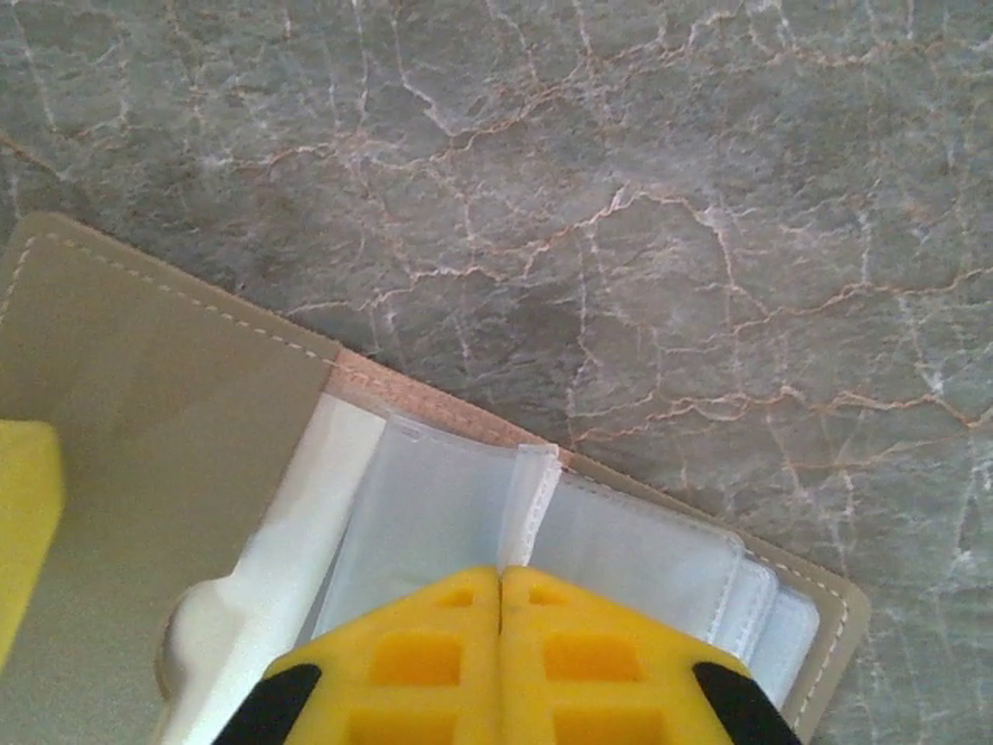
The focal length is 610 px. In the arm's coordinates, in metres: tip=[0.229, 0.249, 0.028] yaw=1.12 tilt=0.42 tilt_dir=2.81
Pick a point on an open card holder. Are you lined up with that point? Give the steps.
Open card holder: pixel (141, 357)
Spot straight below the gripper: (509, 564)
Gap right in the picture ≈ -0.063 m
Gap up in the picture ≈ 0.037 m
Picture right, in the arm's axes = (cos(yaw), sin(yaw)) = (cos(1.12), sin(1.12)) = (0.436, 0.900)
Picture up, in the arm's axes = (-sin(yaw), cos(yaw)) = (-0.900, 0.436)
Move = gap right × picture right + gap up × picture up = -0.063 × (0.436, 0.900) + 0.037 × (-0.900, 0.436) = (-0.061, -0.041) m
Target = tip + move = (0.229, 0.249) + (-0.061, -0.041) = (0.168, 0.208) m
Distance to move = √((-0.061)² + (-0.041)²) = 0.073 m
Lined up (within 0.02 m)? 0.073 ≥ 0.02, so no
